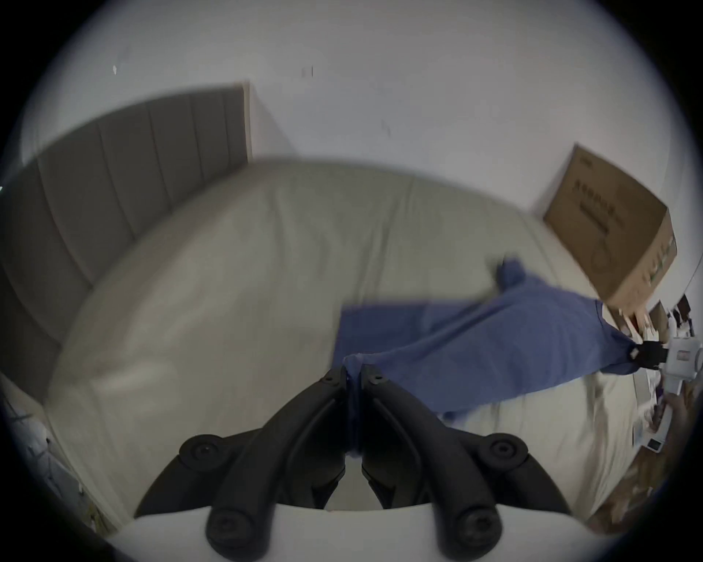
proximity winner the spot at pixel (327, 305) vs the spot at pixel (330, 178): the spot at pixel (327, 305)
which farther the spot at pixel (186, 371) vs the spot at pixel (218, 258): the spot at pixel (218, 258)
how much farther the spot at pixel (327, 173) is than the spot at pixel (178, 255): 33 cm
camera depth of the spot at pixel (455, 229): 46 cm
Euclidean the spot at pixel (218, 258)–the spot at pixel (178, 255): 10 cm
the spot at pixel (455, 229) distance from the spot at pixel (186, 371): 57 cm
